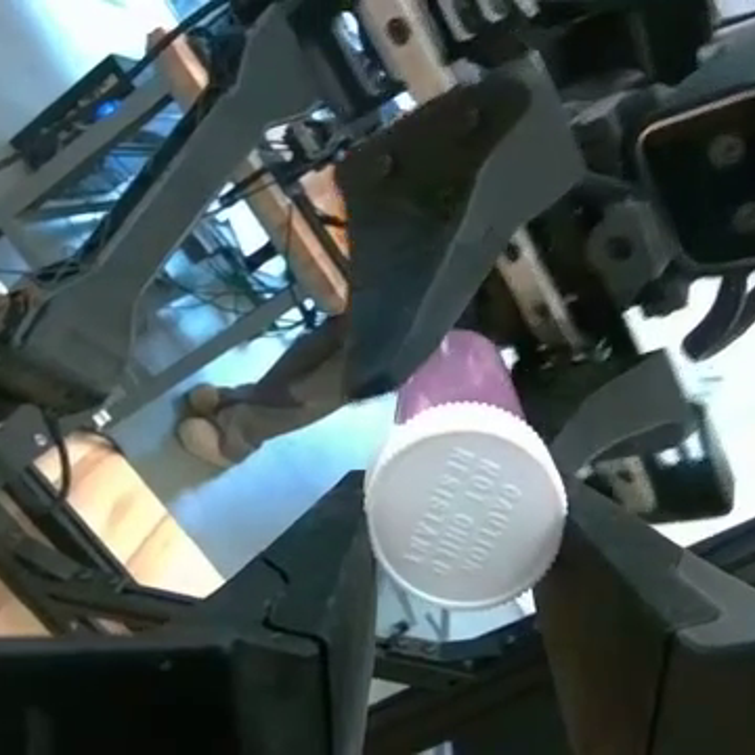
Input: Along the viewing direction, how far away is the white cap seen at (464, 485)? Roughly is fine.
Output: 0.08 m.
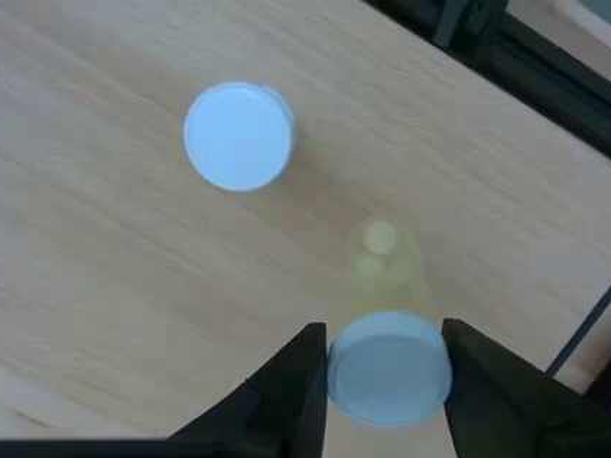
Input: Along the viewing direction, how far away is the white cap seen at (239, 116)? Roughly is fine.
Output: 0.11 m.
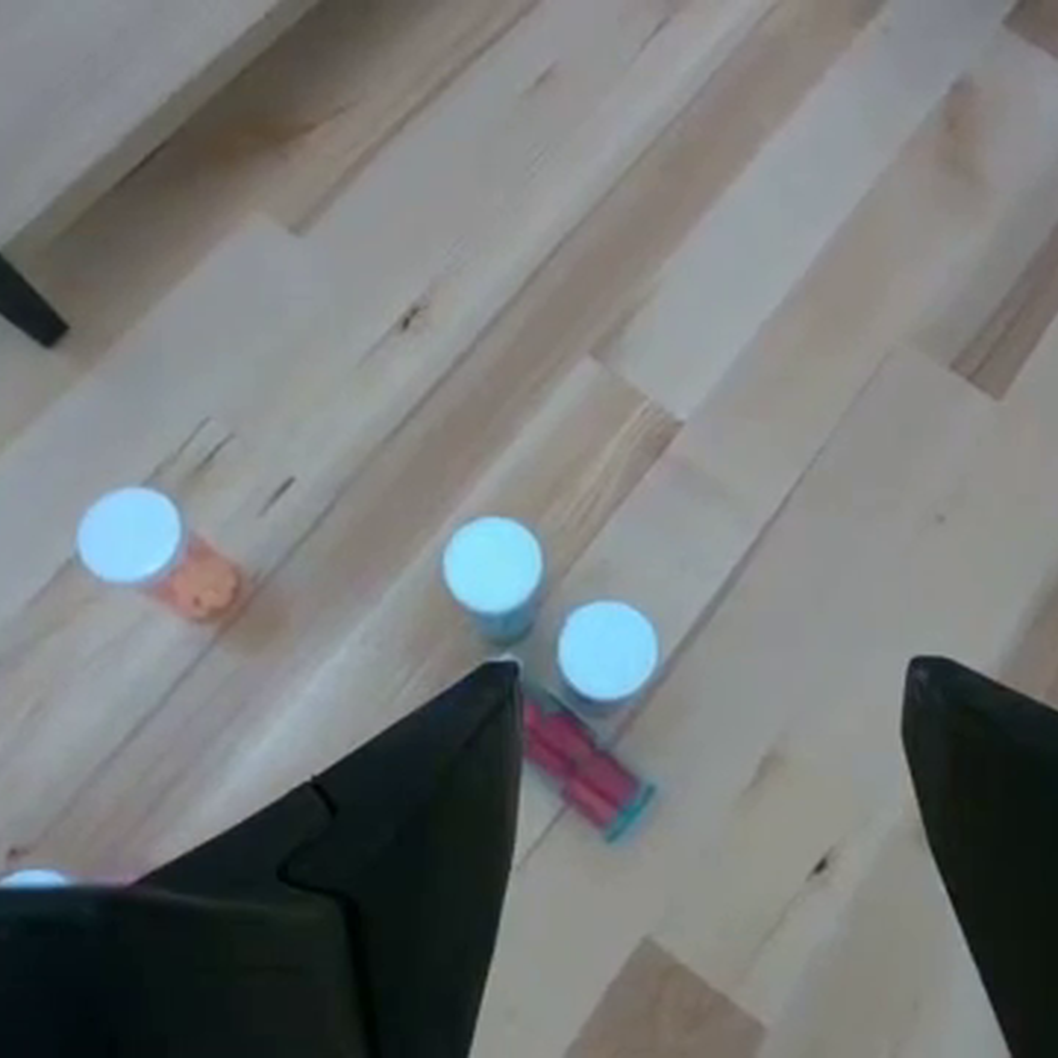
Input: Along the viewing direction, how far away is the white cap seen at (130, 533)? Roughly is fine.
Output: 0.25 m.
